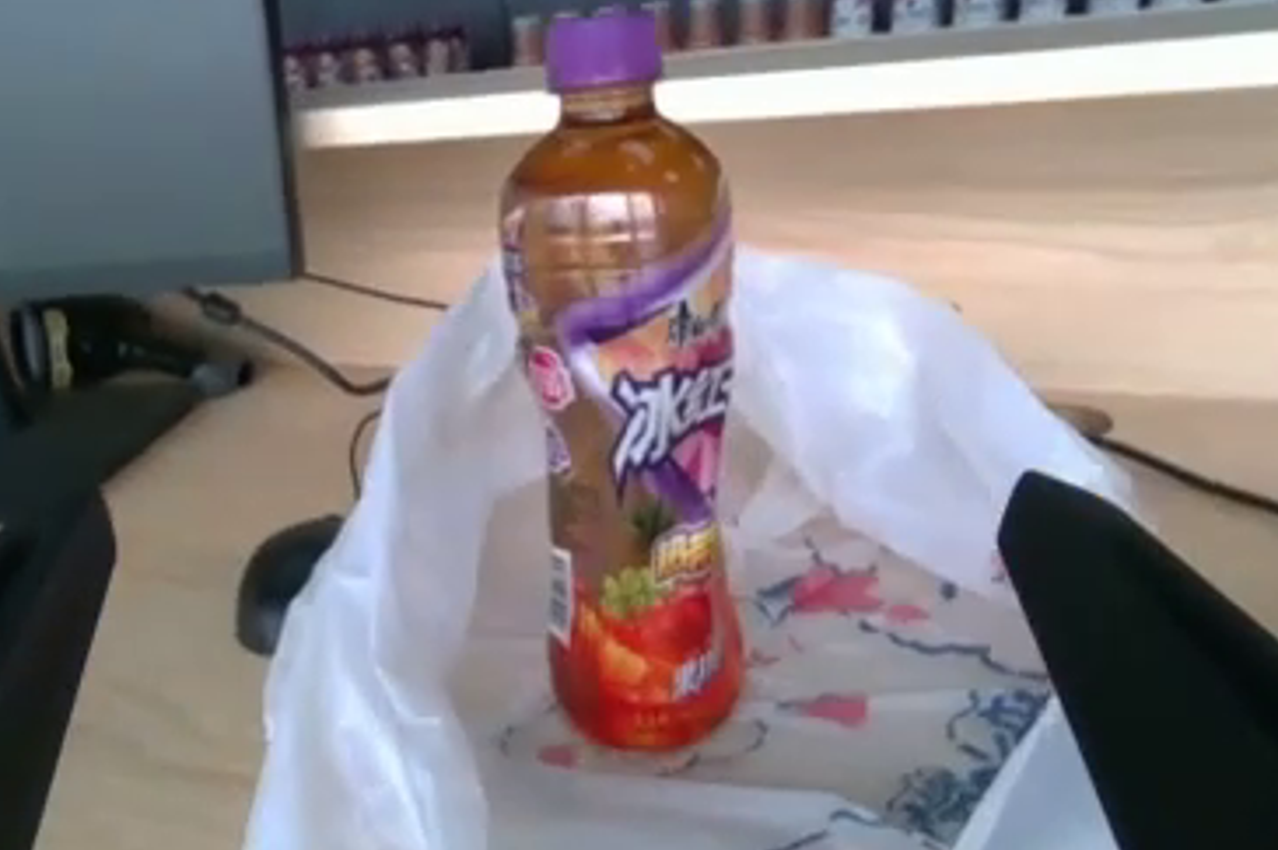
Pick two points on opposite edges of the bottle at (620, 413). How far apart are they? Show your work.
Physical span ≈ 21.4 cm
Edges: (610, 18), (630, 746)
Apparent span = √((630 − 610)² + (746 − 18)²) = 728 px
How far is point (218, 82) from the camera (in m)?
0.554
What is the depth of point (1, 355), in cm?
69.1
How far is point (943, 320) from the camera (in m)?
0.433
